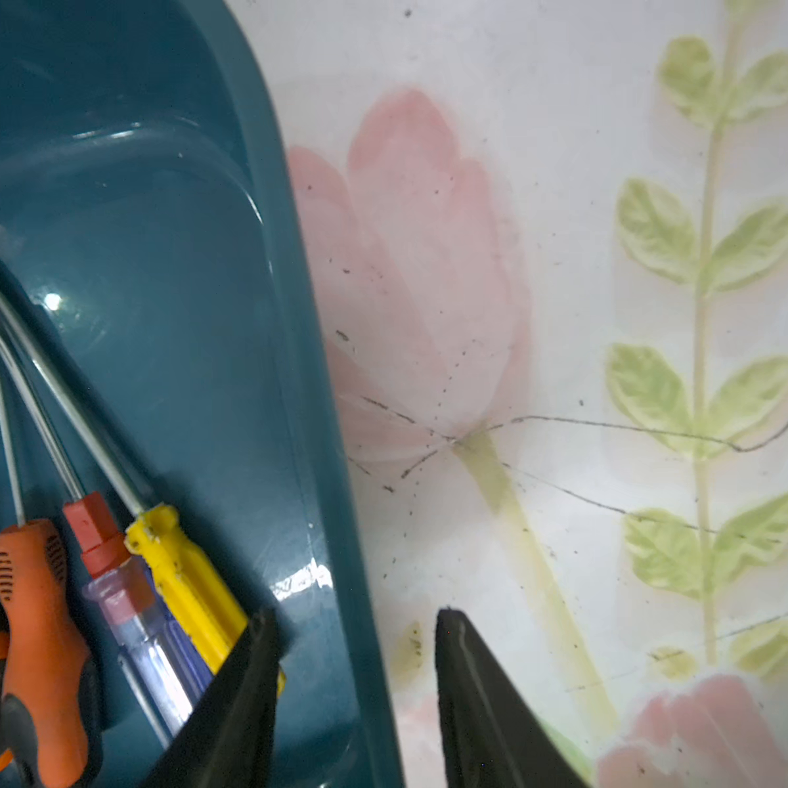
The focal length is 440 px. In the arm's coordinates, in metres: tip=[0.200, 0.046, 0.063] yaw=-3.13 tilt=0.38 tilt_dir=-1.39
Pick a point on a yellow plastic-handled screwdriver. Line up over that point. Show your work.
Yellow plastic-handled screwdriver: pixel (194, 592)
Where the gripper would land: (366, 532)
Error right in the image ≈ -0.054 m
Error up in the image ≈ -0.015 m
Image right, in the arm's axes = (cos(yaw), sin(yaw)) = (cos(-3.13), sin(-3.13)) = (-1.000, -0.012)
Image up, in the arm's axes = (-sin(yaw), cos(yaw)) = (0.012, -1.000)
Move = error right × image right + error up × image up = -0.054 × (-1.000, -0.012) + (-0.015) × (0.012, -1.000) = (0.054, 0.016) m
New position = tip + move = (0.200, 0.046) + (0.054, 0.016) = (0.254, 0.062) m
Length of the move = √(0.054² + 0.016²) = 0.056 m
Lined up to begin with (within 0.02 m)? 0.056 ≥ 0.02, so no
